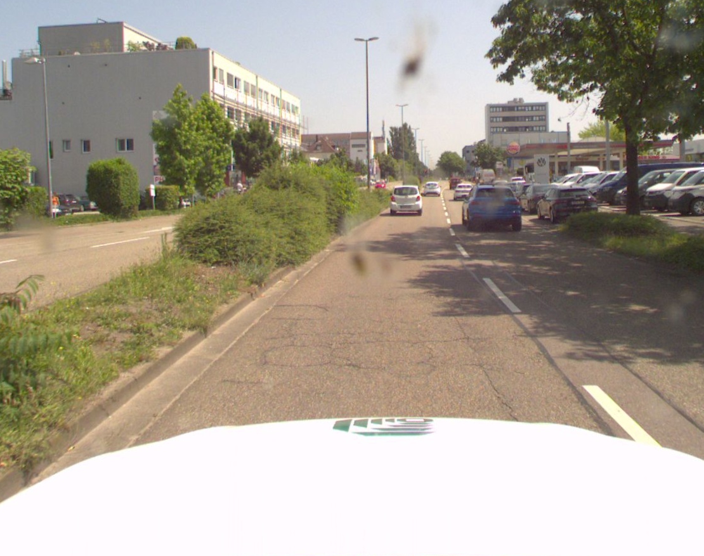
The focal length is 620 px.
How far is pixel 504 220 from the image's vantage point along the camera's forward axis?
19727 millimetres

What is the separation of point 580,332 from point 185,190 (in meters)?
33.8

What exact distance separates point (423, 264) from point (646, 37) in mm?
9318

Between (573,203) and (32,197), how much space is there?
20.5 m

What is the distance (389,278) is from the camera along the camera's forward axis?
10.7m

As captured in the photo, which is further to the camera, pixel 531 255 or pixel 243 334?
pixel 531 255

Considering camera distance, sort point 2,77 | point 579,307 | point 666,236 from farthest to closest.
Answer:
point 2,77, point 666,236, point 579,307

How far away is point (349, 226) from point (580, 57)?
8.86m

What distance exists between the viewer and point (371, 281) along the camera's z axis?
1038 centimetres

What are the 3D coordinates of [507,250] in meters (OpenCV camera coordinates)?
(3.84, -0.68, 15.05)

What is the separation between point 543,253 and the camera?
1450 cm

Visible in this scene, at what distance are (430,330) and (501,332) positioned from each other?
0.75m

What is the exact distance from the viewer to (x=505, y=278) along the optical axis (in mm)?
10621

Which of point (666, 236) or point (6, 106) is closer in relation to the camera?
point (666, 236)

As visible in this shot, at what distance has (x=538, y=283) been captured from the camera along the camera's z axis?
33.2ft

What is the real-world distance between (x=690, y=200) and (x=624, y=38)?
37.7 ft

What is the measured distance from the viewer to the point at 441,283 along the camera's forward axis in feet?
33.2

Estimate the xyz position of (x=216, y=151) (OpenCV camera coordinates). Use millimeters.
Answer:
(-9187, -8579, 41452)

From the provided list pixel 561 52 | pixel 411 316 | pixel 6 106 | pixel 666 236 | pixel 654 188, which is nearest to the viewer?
pixel 411 316

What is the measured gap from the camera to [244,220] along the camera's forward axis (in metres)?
10.5

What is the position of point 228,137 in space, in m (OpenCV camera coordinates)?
(-8.52, -9.65, 41.88)

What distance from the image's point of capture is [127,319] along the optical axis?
20.4 feet

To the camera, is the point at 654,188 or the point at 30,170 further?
the point at 654,188
